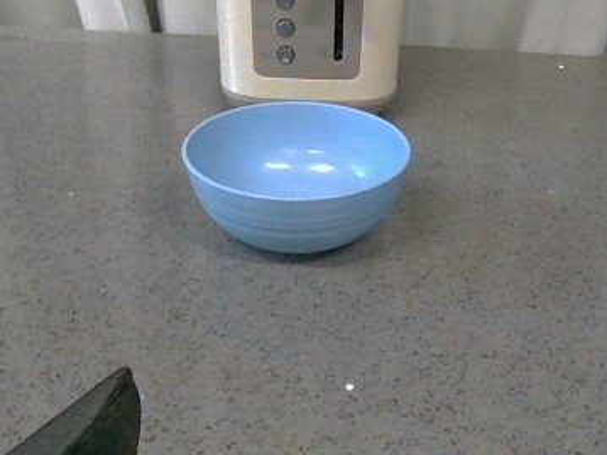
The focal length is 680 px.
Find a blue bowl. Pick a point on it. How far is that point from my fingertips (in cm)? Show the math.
Where the fingertips would meet: at (410, 393), depth ≈ 10.2 cm
Blue bowl: at (293, 175), depth ≈ 47.4 cm
Ahead = object depth - fingertip depth = 47.4 - 10.2 = 37.2 cm
Right of the fingertips ≈ -5.0 cm
Down from the fingertips ≈ -7.5 cm
Straight-line distance = sqrt(ahead^2 + right^2 + down^2) = sqrt(37.2^2 + (-5.0)^2 + (-7.5)^2) = 38.3 cm
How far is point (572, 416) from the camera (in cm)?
31.0
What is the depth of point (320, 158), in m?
0.48
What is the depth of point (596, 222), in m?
0.47
